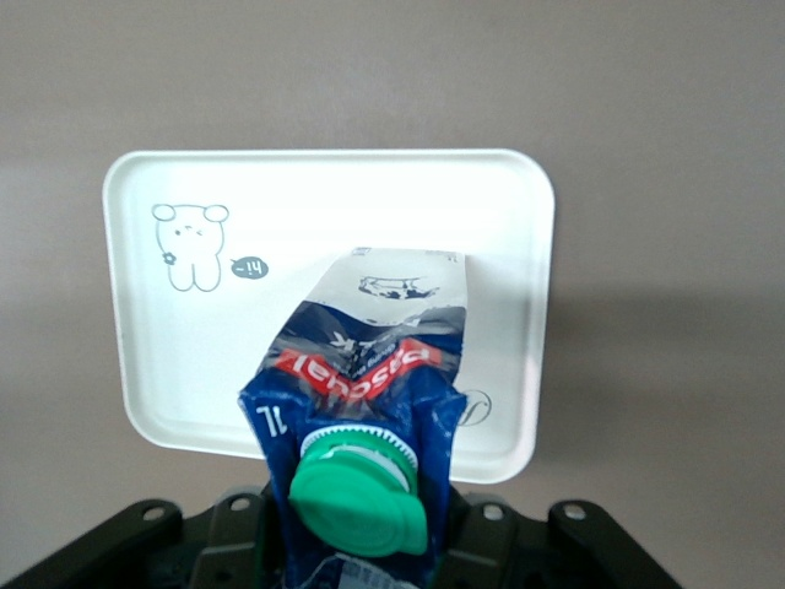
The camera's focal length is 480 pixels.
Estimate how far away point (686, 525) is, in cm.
31.7
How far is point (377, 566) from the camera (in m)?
0.12
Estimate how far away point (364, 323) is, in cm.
17.7
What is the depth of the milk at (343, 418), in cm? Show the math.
Physical size ≈ 5.7 cm
Endpoints: (247, 418), (463, 418)
Size in pixels = 463 - 247 = 216 px
Distance = focal length × physical size / size in pixels = 480 × 5.7 / 216 = 12.7 cm
